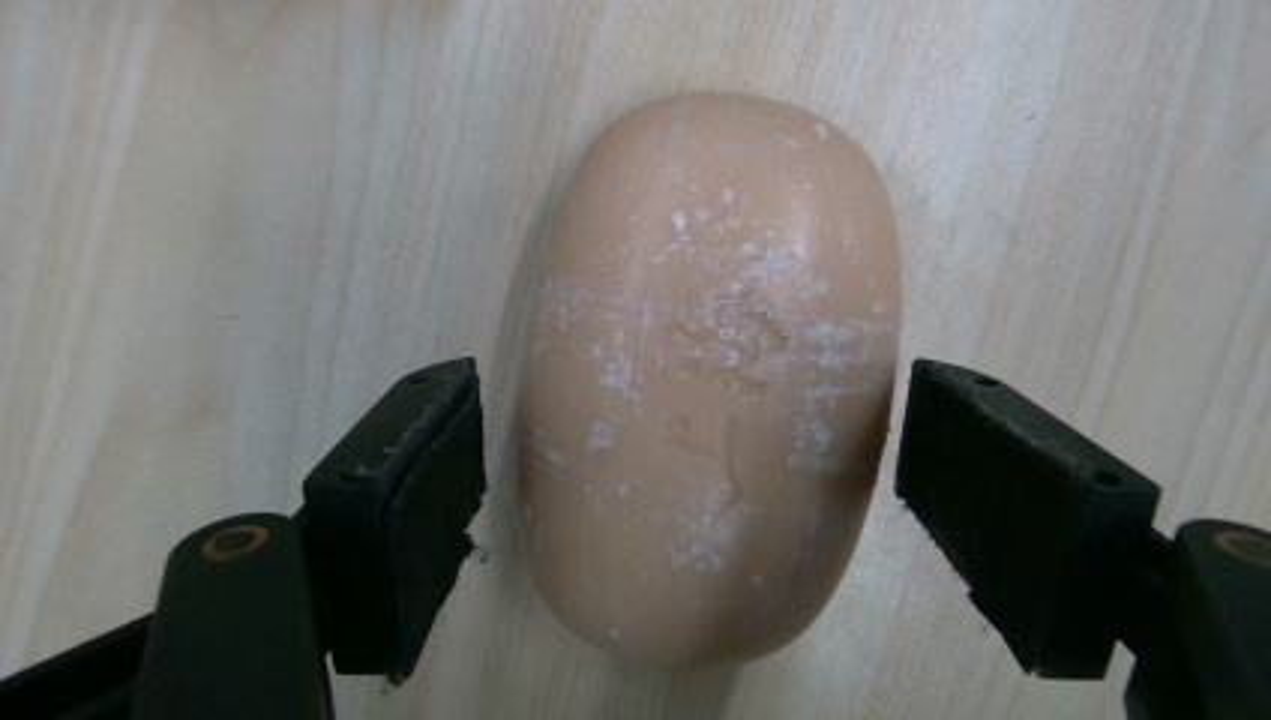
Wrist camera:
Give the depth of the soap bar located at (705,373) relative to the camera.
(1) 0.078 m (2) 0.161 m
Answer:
(1) 0.078 m
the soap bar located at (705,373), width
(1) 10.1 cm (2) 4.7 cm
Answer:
(2) 4.7 cm
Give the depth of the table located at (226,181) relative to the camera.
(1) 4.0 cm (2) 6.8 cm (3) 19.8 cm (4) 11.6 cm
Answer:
(4) 11.6 cm
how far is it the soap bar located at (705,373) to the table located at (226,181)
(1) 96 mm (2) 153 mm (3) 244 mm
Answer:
(1) 96 mm
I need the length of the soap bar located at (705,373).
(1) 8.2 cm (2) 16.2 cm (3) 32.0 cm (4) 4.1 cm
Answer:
(1) 8.2 cm
